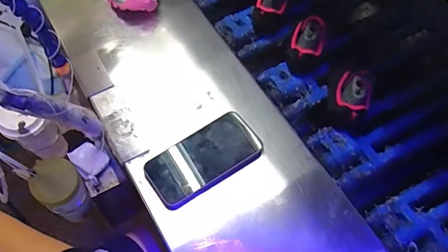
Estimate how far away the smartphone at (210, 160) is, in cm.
52.3
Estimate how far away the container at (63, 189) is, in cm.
60.5
